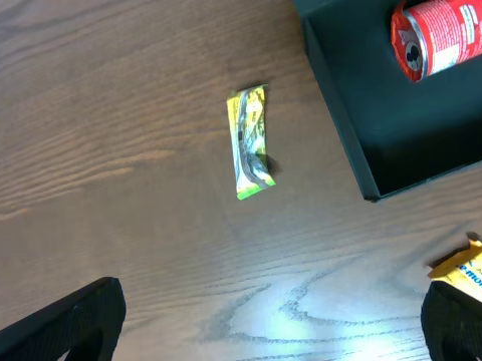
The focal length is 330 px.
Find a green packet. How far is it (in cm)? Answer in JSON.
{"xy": [246, 100], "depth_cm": 35.0}
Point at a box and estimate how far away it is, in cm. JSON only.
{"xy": [421, 128], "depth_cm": 34.7}
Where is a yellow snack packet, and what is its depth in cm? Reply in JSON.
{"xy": [467, 271], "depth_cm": 31.3}
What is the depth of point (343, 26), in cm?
33.6
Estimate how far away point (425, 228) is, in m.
0.345
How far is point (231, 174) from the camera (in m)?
0.383
